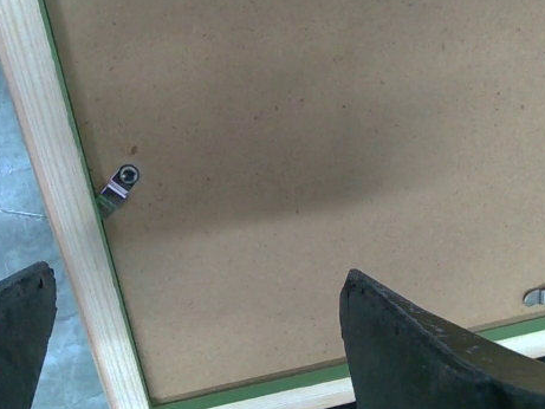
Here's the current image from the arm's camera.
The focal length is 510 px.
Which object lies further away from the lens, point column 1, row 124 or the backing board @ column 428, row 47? The backing board @ column 428, row 47
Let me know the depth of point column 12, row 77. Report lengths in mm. 151 mm
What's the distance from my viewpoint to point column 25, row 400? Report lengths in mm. 118 mm
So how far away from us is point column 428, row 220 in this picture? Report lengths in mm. 219 mm
